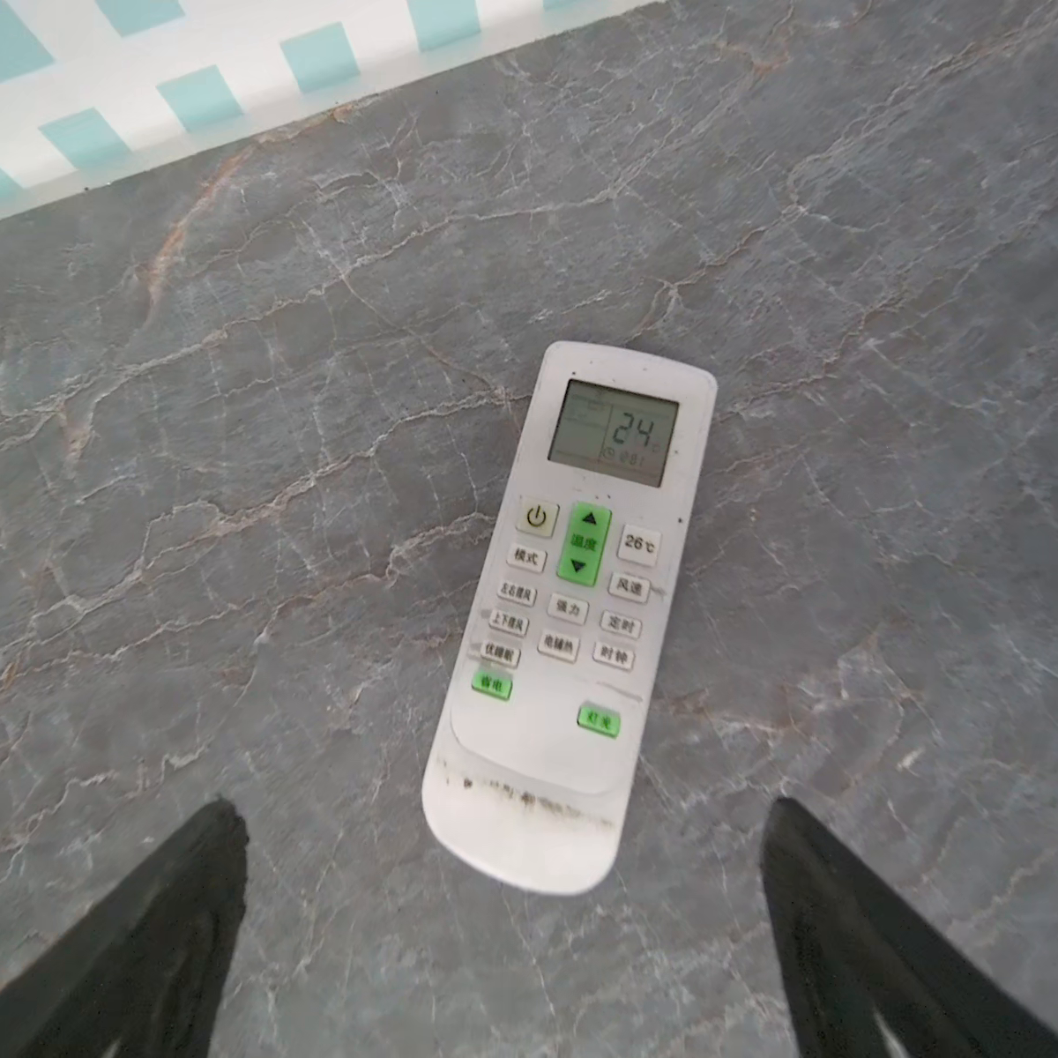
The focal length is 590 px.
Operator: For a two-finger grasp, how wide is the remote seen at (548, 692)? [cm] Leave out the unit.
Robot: 5
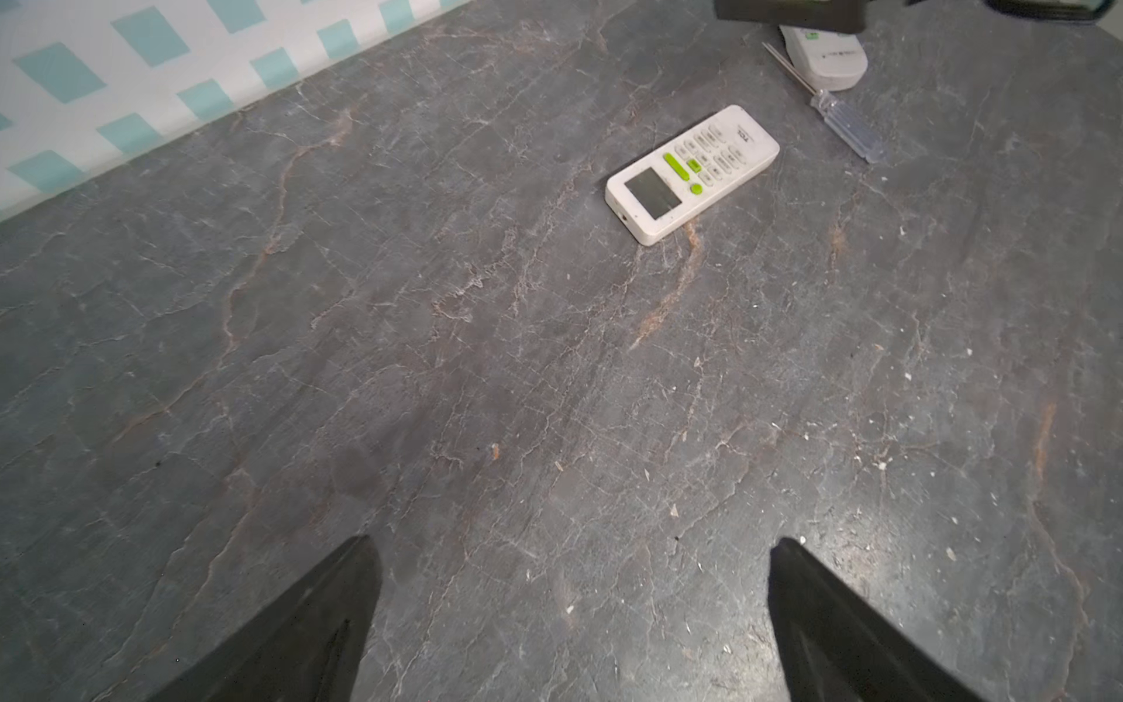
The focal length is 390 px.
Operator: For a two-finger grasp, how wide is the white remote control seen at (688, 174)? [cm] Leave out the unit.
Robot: 6
